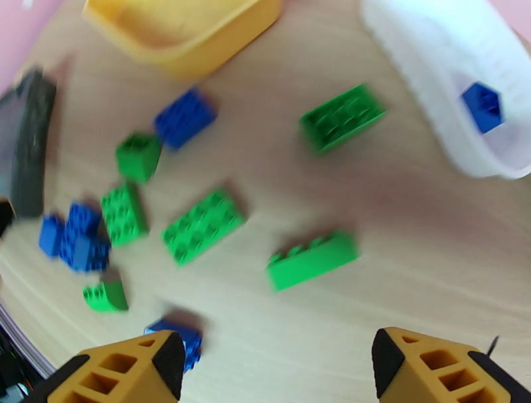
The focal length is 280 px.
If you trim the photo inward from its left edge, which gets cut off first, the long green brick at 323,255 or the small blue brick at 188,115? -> the small blue brick
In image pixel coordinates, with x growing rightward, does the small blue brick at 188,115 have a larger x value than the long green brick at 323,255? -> no
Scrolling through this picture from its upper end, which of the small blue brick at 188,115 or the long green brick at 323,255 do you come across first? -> the small blue brick
